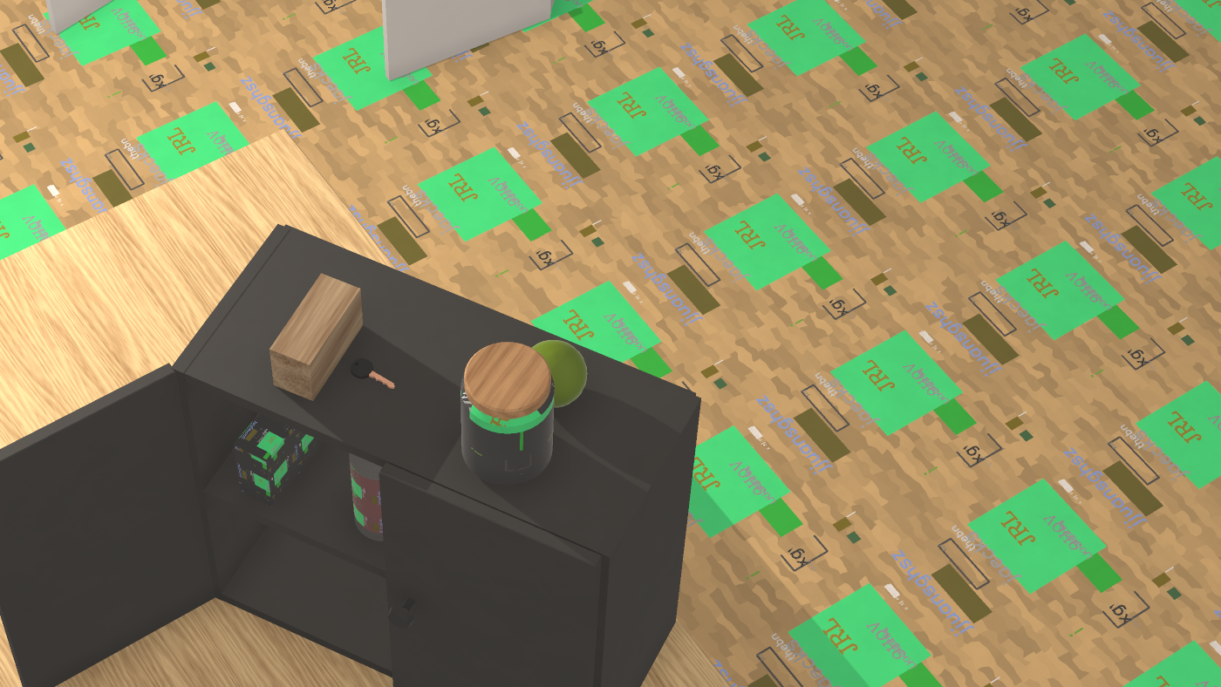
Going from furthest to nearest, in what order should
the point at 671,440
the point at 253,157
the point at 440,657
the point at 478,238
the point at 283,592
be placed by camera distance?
1. the point at 478,238
2. the point at 253,157
3. the point at 283,592
4. the point at 440,657
5. the point at 671,440

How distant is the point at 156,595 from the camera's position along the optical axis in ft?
8.954

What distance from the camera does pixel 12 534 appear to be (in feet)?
8.157

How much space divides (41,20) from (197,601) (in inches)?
68.45

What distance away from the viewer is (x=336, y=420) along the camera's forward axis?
243.3 cm

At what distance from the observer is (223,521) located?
2.720 metres

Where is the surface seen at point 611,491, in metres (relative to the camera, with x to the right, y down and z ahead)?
(0.001, 0.143, 2.396)

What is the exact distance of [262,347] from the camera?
248.3 centimetres

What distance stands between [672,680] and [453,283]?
4.206 feet

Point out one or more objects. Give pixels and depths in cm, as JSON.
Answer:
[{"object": "key", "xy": [367, 371], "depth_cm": 246.6}, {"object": "jar", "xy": [507, 413], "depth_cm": 229.8}]

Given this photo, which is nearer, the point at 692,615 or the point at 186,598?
the point at 186,598

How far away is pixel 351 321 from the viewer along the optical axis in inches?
97.18

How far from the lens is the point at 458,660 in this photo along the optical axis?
103.14 inches

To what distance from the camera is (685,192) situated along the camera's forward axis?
13.292ft

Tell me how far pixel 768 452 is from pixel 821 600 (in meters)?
0.265

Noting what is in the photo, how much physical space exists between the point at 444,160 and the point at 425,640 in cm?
157.9

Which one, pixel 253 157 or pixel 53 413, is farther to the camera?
pixel 253 157

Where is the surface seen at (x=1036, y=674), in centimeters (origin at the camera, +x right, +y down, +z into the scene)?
(60.7, 47.2, 353.6)
